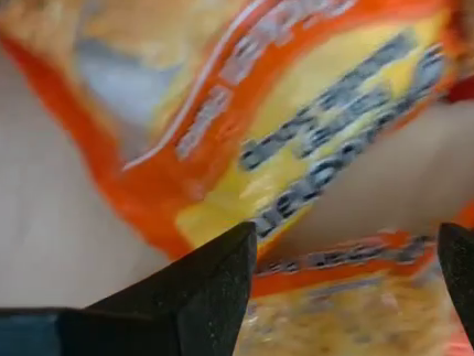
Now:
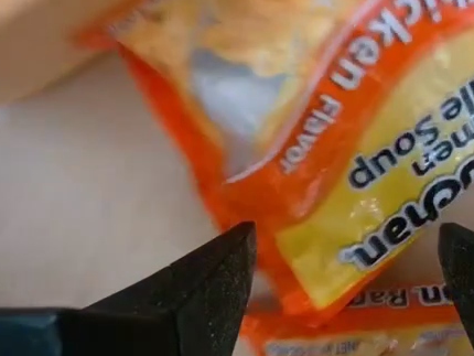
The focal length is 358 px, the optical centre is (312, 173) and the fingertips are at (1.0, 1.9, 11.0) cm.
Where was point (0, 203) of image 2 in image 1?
out of view
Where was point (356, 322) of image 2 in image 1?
[254, 288]
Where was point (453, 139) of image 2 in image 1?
[330, 126]
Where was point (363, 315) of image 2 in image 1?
[261, 283]
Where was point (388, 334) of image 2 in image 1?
[282, 297]
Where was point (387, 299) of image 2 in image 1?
[282, 267]
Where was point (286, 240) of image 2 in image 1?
[184, 219]
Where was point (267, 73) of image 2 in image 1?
[157, 64]
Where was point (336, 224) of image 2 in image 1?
[232, 202]
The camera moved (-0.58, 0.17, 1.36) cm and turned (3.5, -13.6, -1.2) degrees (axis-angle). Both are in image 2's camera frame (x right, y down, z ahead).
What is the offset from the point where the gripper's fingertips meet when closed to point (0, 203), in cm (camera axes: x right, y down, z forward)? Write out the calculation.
Same point in image 1: out of view, so can't triangulate
Estimated depth ≈ 12.7 cm
Right of the camera = (x - centre x) × depth / focal length = (0 - 312) × 12.7 / 358 = -11.1 cm
Down from the camera = (y - centre y) × depth / focal length = (203 - 173) × 12.7 / 358 = 1.1 cm
From the fingertips = (right, down, depth) - fingertips = (-11.1, 1.1, 12.7) - (1.0, 1.9, 11.0) = (-12.1, -0.8, 1.7) cm
Is that point where the fingertips would close? no
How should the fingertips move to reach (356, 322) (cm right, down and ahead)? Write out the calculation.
Same point in image 1: (254, 288)
Lens distortion: small, but there's too little parallax to triangulate reliably
Estimated depth ≈ 12.4 cm
Right of the camera = (x - centre x) × depth / focal length = (356 - 312) × 12.4 / 358 = 1.5 cm
Down from the camera = (y - centre y) × depth / focal length = (322 - 173) × 12.4 / 358 = 5.2 cm
From the fingertips = (right, down, depth) - fingertips = (1.5, 5.2, 12.4) - (1.0, 1.9, 11.0) = (0.5, 3.3, 1.4) cm
Is that point where the fingertips would close? no
